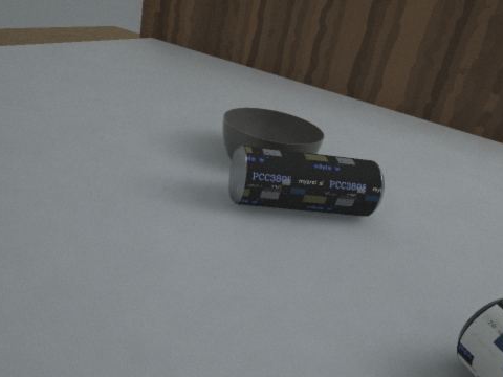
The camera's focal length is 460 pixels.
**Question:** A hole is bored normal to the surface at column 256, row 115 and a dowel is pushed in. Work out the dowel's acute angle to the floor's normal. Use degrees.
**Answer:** 84 deg

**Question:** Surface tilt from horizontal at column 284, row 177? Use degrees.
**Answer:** 62 deg

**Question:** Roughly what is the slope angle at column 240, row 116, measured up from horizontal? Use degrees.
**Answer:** 83 deg

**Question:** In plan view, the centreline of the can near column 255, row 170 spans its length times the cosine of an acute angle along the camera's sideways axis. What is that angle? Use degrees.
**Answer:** 10 deg

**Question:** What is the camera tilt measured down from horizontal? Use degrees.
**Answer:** 25 deg

